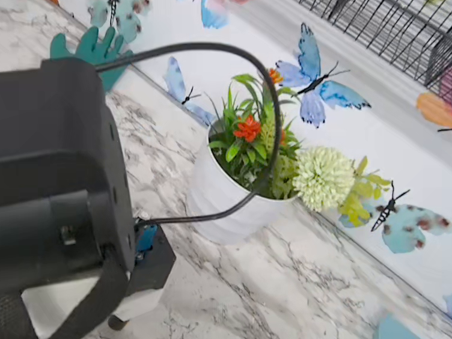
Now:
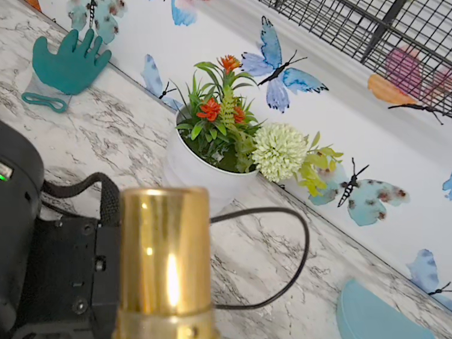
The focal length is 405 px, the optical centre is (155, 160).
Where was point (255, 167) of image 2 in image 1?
[294, 194]
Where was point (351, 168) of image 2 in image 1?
[391, 192]
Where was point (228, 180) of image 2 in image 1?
[262, 205]
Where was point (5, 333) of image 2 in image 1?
moved
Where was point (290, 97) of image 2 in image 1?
[326, 112]
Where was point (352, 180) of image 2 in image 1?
[390, 204]
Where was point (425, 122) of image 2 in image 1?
out of view
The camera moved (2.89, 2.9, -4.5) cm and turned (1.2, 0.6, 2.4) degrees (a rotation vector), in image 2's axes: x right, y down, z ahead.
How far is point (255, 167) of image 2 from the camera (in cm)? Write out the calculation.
Match in image 1: (294, 194)
Lens distortion: small
Without the rotation = (294, 194) rotated by (-1.2, -0.6, -2.4) degrees = (291, 197)
Shift in x = 291 − 255 = 36 px
Pixels from centre = 291 − 155 = 136 px
Depth = (focal length × move right − pixels from centre × move ahead) ÷ shift = (405 × 2.89 − 136 × (-4.5)) ÷ 36 = (1170.45 − (-612)) ÷ 36 = 1782.45 ÷ 36 = 49.5 cm
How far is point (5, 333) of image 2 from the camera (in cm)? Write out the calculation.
Match in image 1: it moved, so can't triangulate
Depth ≈ 13.8 cm
